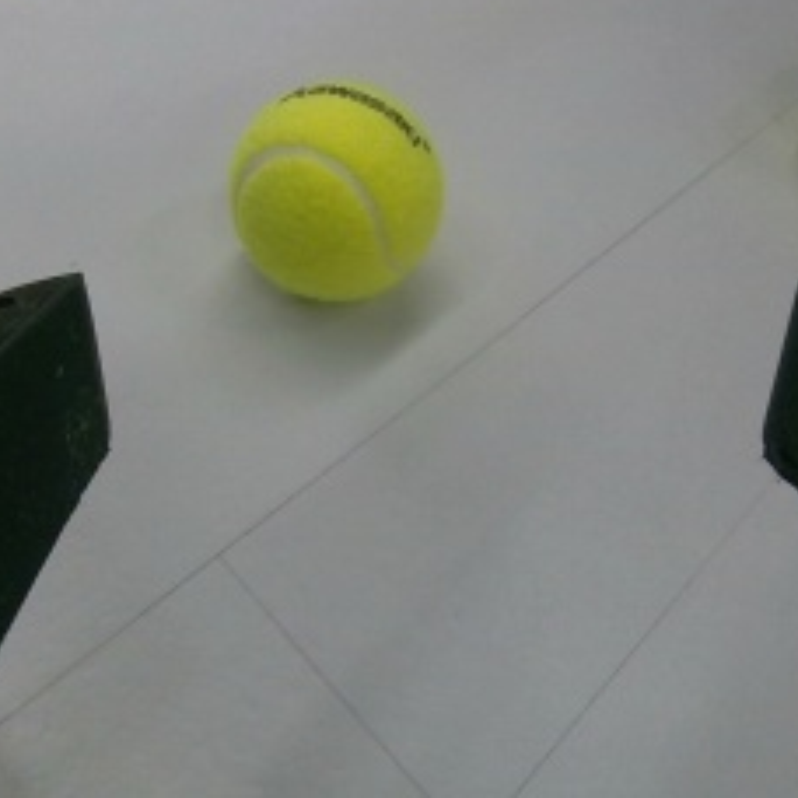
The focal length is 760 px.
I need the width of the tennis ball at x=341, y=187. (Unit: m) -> 0.061m
